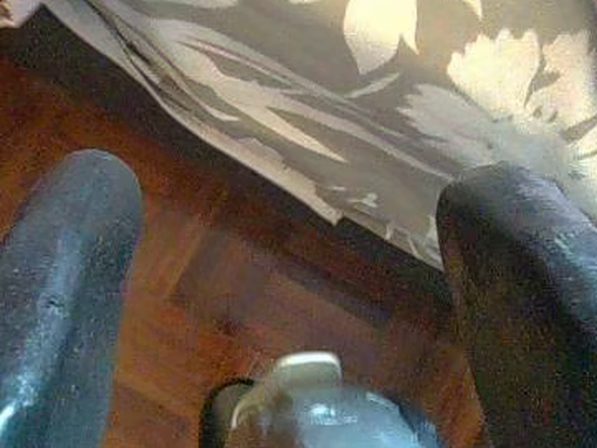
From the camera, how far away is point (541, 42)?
0.264 m

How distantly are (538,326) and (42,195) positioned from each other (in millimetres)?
61

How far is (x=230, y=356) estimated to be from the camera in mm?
646

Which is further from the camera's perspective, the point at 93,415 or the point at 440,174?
the point at 440,174

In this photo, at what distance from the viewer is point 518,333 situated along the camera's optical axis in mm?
82

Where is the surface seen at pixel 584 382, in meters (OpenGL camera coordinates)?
(0.027, -0.015, -0.069)

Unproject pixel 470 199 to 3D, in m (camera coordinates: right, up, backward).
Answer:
(0.024, 0.004, -0.097)

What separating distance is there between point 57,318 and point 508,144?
0.854 ft

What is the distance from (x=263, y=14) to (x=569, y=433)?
240 mm

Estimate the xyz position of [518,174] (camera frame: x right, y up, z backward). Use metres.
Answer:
(0.031, 0.007, -0.097)

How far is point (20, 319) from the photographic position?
0.200 ft

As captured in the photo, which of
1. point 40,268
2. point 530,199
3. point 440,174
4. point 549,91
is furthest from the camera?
point 440,174

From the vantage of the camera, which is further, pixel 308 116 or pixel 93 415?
pixel 308 116

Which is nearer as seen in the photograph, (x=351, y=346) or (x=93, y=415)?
(x=93, y=415)

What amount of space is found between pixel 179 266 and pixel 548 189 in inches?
22.66

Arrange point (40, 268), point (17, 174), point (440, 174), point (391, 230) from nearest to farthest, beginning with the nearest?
point (40, 268), point (440, 174), point (391, 230), point (17, 174)

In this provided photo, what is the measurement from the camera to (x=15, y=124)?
62.7 centimetres

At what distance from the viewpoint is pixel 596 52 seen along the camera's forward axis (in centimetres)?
26.0

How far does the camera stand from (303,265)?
0.667 m

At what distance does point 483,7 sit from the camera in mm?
261

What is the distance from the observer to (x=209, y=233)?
65.4cm

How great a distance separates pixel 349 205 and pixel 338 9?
18.8cm

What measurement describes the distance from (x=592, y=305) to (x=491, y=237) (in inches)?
0.80
